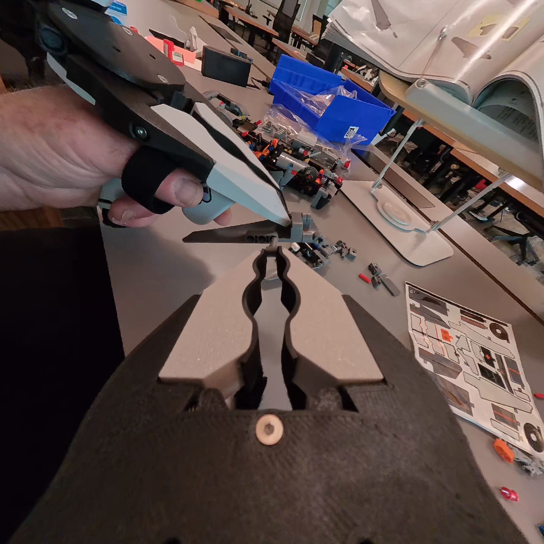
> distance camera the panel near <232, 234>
163 mm
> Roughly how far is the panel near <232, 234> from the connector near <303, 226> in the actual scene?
51 mm
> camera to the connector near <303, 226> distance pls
166 mm
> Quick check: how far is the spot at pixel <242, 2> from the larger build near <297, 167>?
6571 mm
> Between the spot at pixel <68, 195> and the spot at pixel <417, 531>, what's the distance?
230 mm
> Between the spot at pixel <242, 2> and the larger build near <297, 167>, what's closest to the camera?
the larger build near <297, 167>
